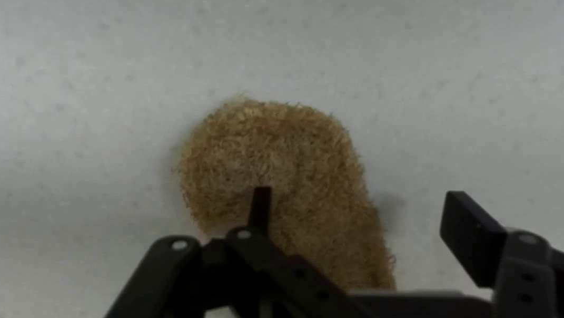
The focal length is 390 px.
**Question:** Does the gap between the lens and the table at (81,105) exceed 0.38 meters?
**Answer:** no

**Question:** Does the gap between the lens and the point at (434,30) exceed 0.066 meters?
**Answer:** yes

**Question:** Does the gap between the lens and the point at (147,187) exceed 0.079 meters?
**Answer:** yes

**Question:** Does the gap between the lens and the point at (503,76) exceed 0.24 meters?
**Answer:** no

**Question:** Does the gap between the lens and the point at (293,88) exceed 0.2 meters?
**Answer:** no

